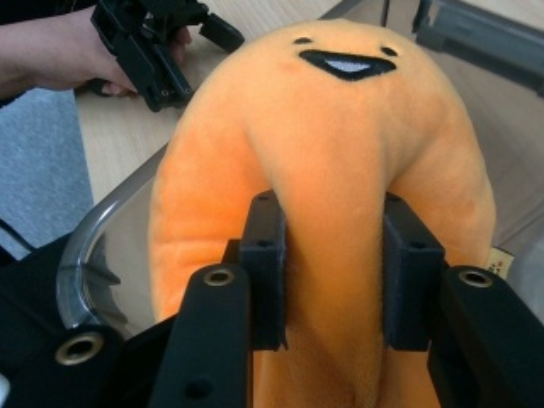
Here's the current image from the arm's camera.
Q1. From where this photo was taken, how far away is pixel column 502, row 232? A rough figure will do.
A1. About 0.26 m.

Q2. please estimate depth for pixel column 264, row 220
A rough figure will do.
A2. About 0.09 m.

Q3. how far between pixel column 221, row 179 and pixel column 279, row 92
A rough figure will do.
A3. About 0.03 m.

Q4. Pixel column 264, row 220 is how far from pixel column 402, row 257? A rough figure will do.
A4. About 0.03 m.

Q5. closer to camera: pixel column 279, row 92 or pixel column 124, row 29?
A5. Pixel column 279, row 92.

